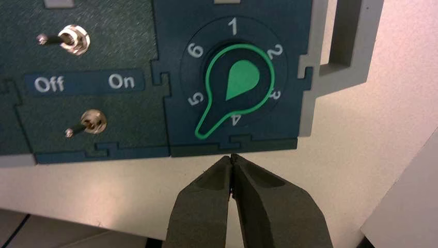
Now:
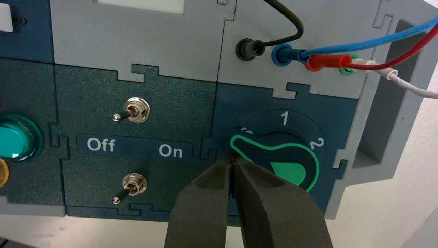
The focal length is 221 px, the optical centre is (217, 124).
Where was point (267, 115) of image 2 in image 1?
[214, 26]
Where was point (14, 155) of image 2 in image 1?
out of view
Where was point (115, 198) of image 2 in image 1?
[68, 131]
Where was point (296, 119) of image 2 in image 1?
[246, 26]
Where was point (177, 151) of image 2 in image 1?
[128, 80]
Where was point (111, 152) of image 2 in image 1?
[62, 91]
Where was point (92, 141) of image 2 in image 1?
[40, 82]
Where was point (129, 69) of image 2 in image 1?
out of view
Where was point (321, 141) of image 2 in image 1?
[279, 49]
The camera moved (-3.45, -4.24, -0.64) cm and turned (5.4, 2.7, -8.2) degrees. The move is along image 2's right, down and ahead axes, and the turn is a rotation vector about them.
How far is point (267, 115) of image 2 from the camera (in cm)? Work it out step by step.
Same point in image 1: (214, 26)
Lens distortion: small
Corrected for the turn = (214, 26) rotated by (-5.4, -2.7, 8.2) degrees = (216, 50)
Parallax in y = 50 - 115 = -65 px
Pixels from centre = 50 - 124 = -74 px
Depth = (focal length * move down - pixels from centre * move ahead) / parallax = (221 * (-4.24) - (-74) * (-0.64)) / (-65) = (-937.04 - 47.36) / (-65) = -984.4 / (-65) = 15.1 cm
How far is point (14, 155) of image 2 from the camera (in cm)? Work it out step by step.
Same point in image 1: out of view, so can't triangulate
Depth by eye ~ 13.5 cm
